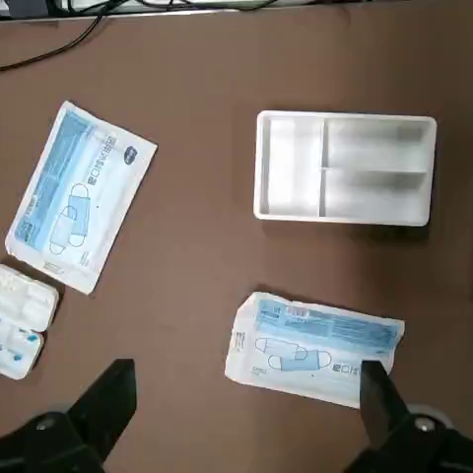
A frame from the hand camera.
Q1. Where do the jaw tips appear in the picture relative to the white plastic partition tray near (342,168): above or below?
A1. below

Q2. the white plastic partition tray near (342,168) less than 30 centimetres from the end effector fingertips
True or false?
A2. false

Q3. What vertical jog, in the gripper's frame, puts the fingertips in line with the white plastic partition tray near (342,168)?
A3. up by 10.5 centimetres

